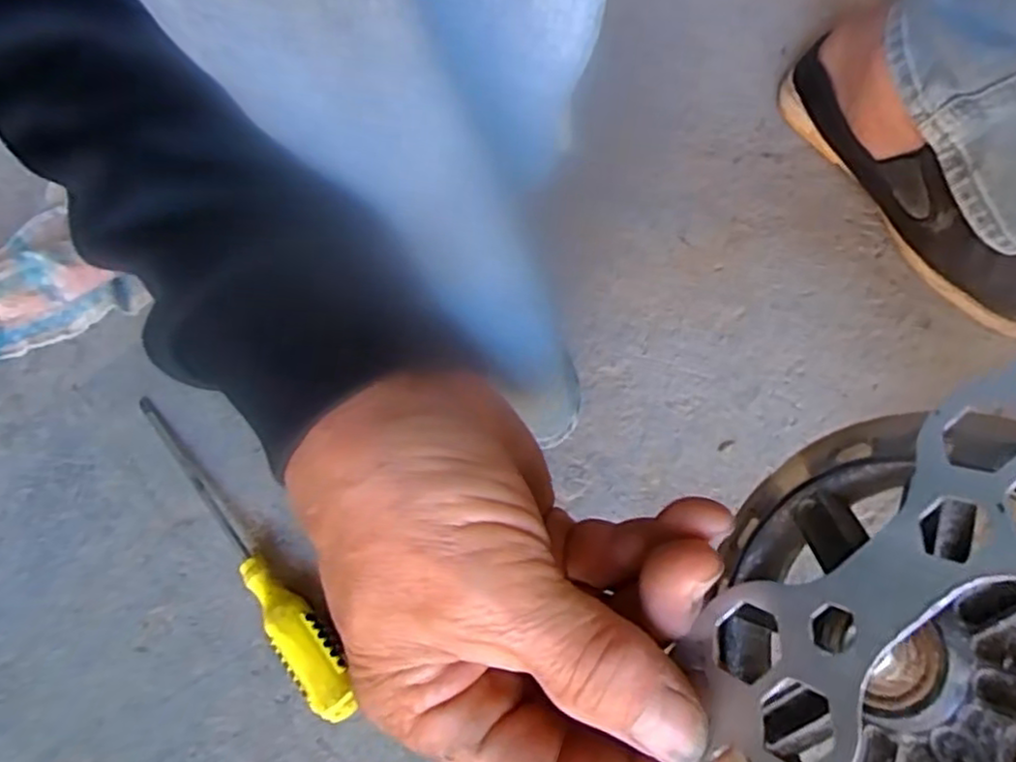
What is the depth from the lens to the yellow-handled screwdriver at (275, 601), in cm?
40.9
